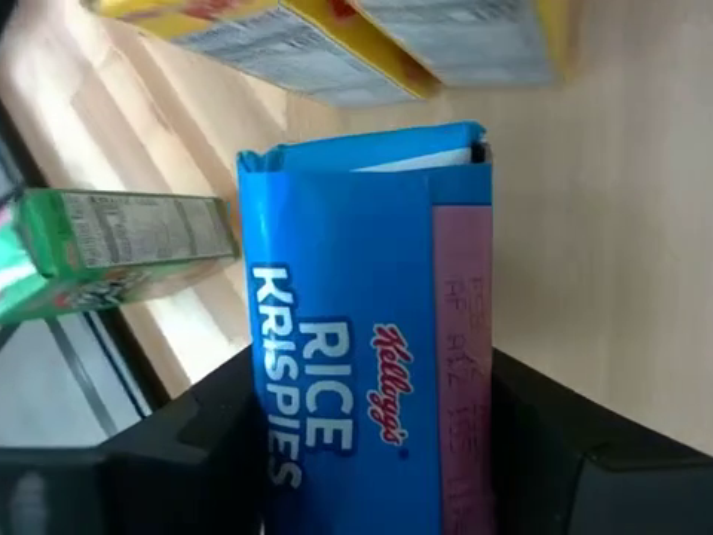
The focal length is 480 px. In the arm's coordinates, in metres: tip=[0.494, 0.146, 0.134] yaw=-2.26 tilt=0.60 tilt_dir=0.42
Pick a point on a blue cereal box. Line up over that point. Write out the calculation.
Blue cereal box: at (363, 327)
Where the gripper would land: (479, 301)
Error right in the image: about 0.016 m, ignoring height (the point only appears left of the landing spot because of the viewpoint)
Error up in the image: about 0.015 m, ignoring height (the point only appears below the landing spot because of the viewpoint)
Image right, in the arm's axes = (cos(yaw), sin(yaw)) = (cos(-2.26), sin(-2.26)) = (-0.636, -0.772)
Image up, in the arm's axes = (-sin(yaw), cos(yaw)) = (0.772, -0.636)
Move = error right * image right + error up * image up = 0.016 * (-0.636, -0.772) + 0.015 * (0.772, -0.636) = (0.001, -0.022) m
Target = tip + move = (0.494, 0.146) + (0.001, -0.022) = (0.495, 0.124) m
Length of the move = sqrt(0.001^2 + (-0.022)^2) = 0.022 m
Lined up already (within 0.02 m)? 0.022 >= 0.02, so no
